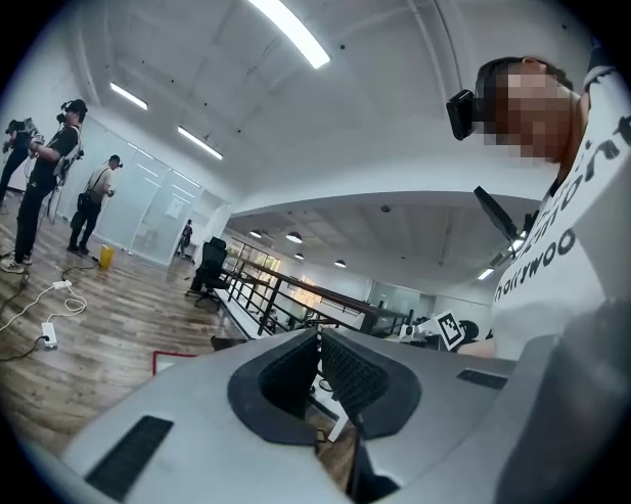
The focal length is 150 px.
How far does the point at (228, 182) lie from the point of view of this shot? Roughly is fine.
4.15 m, roughly.

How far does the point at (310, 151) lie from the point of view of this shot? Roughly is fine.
2.82 m, roughly.

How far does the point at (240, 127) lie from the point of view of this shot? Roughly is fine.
2.90 m, roughly.

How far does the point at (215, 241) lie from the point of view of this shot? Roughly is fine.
2.62 m, roughly.

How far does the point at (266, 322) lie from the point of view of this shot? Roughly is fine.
1.93 m, roughly.

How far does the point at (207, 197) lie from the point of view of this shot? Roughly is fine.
4.24 m, roughly.

